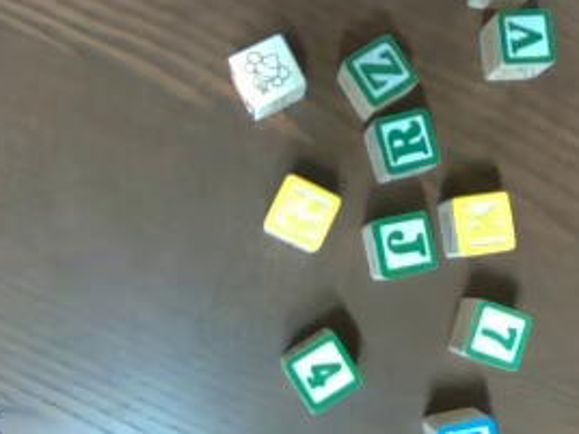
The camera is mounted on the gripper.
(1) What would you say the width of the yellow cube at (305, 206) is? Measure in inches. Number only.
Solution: 1.2
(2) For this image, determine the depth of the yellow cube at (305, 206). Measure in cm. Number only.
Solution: 35.1
